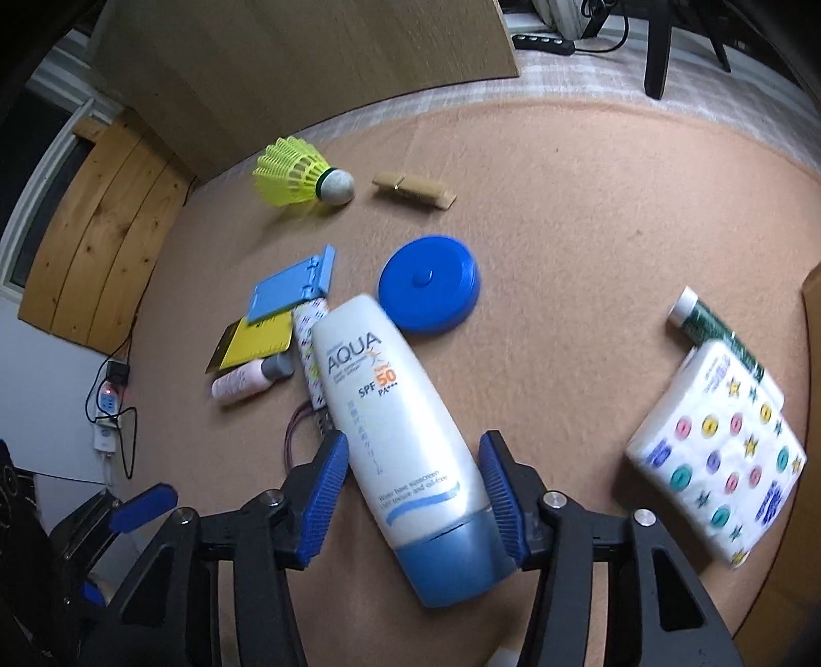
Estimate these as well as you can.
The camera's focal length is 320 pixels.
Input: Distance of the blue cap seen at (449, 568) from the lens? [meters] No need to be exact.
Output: 0.09m.
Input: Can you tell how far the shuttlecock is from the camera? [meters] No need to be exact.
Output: 0.19m.
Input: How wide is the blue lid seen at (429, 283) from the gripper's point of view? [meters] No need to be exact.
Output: 0.05m.
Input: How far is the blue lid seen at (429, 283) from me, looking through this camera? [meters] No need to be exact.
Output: 0.14m.
